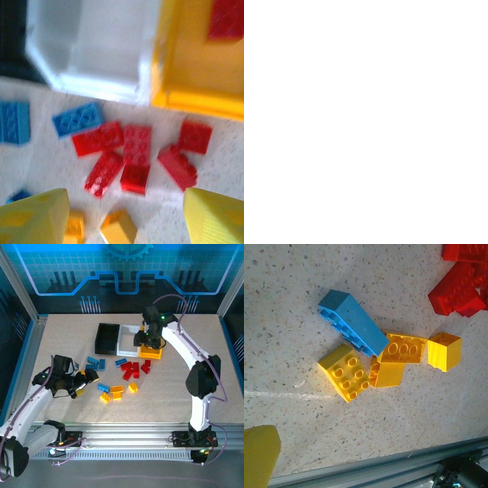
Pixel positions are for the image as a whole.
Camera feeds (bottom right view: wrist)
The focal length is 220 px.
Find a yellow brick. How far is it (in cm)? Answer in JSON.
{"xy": [346, 372], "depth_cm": 20.4}
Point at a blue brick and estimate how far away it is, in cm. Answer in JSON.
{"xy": [353, 323], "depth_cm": 17.7}
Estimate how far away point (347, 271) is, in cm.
19.3
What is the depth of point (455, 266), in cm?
27.2
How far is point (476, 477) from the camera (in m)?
0.47
